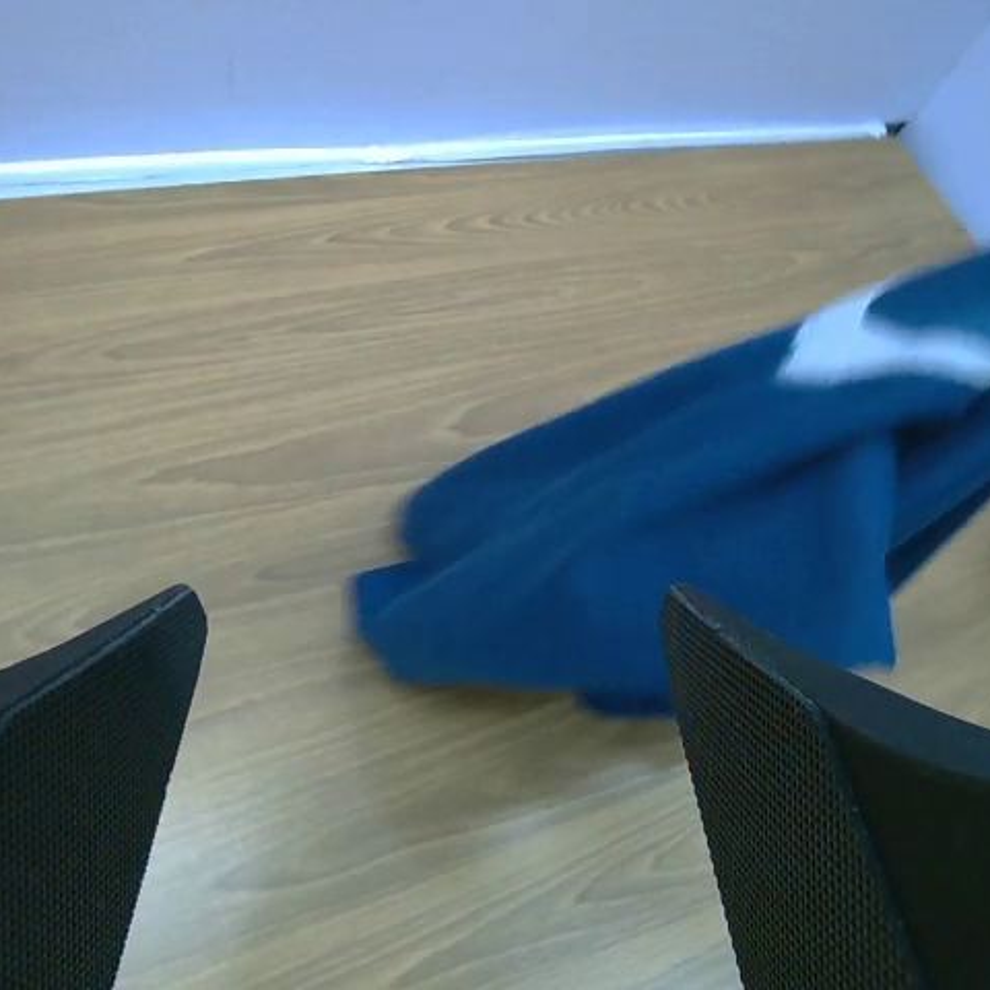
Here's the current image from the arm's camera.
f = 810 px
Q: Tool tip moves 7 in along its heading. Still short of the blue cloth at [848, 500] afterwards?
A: No.
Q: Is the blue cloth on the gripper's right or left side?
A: right
